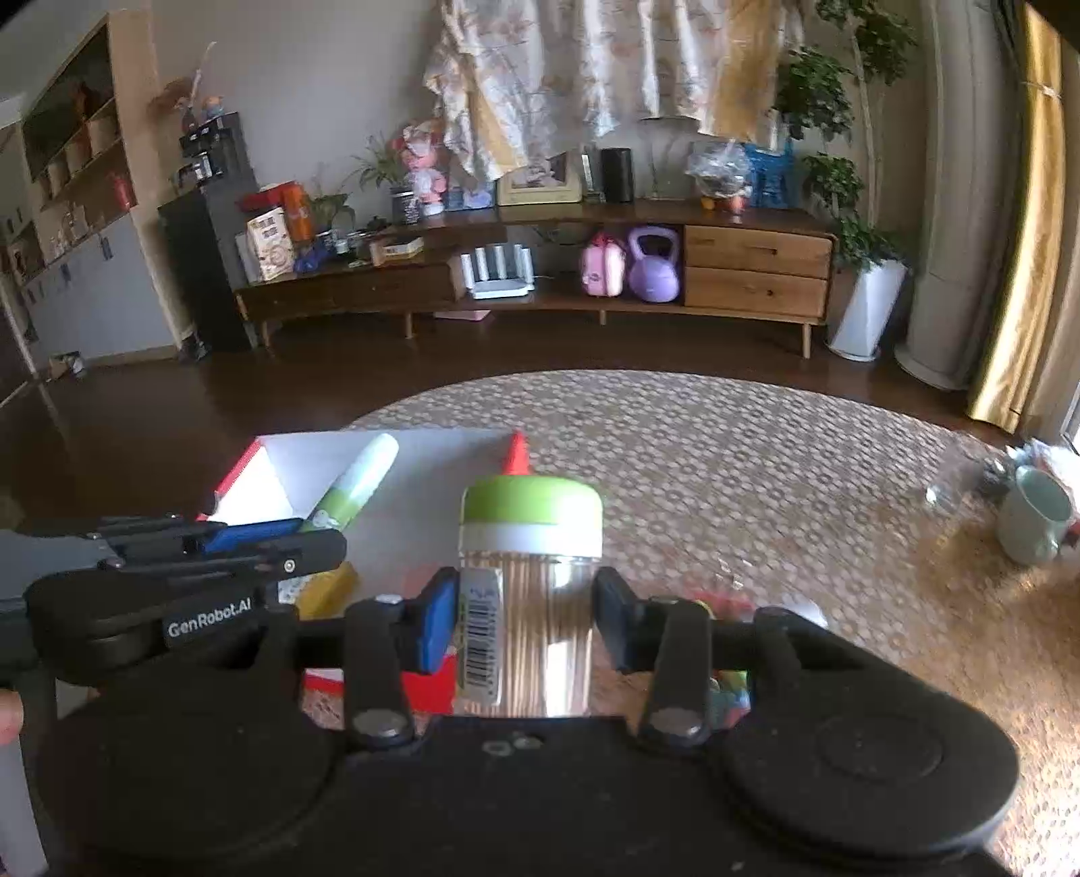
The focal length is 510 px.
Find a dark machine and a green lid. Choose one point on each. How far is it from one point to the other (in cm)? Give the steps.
Dark machine: at (204, 220), depth ~ 179.2 cm
Green lid: at (504, 498), depth ~ 12.9 cm
Gap across the image ~ 187.6 cm
Depth gap = 179.2 - 12.9 = 166.3 cm
Total distance = sqrt(gap across the image**2 + depth gap**2) = sqrt(187.6**2 + 166.3**2) = 250.7 cm
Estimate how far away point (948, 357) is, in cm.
126.9
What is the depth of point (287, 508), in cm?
50.7
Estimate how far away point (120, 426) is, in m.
1.917
